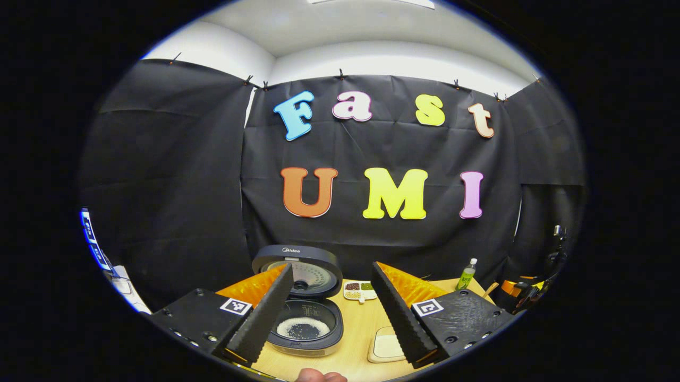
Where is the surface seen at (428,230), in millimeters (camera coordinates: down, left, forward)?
(223, -472, 787)

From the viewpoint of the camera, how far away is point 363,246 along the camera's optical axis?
2.736 ft

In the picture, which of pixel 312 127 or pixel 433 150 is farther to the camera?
pixel 312 127

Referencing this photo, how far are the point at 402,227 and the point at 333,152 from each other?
58.1cm

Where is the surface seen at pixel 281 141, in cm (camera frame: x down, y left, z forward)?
(-34.9, 34.4, 92.6)

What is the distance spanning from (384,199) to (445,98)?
2.724 ft

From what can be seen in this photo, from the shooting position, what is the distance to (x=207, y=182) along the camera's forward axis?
69.6cm

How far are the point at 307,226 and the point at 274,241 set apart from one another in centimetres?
24.5

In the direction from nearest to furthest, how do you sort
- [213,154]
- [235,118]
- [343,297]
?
[343,297] < [213,154] < [235,118]

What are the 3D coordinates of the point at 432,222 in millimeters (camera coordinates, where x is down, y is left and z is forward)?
(172, -491, 786)

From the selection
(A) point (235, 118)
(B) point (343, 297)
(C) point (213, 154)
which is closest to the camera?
(B) point (343, 297)

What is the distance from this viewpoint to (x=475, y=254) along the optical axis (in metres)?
0.672

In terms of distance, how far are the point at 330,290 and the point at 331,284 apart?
3.3cm

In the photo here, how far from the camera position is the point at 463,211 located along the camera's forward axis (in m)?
0.737

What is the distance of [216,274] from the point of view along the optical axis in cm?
67.5

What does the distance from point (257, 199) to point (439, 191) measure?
3.348 ft

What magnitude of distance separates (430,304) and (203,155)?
1.011m

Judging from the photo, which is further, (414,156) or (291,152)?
(291,152)

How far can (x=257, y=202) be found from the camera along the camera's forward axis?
0.914 meters

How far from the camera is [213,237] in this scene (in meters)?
0.707

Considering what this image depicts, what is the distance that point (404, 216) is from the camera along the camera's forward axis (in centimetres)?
81.7

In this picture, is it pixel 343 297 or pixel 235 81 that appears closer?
pixel 343 297

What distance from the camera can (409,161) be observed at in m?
0.804
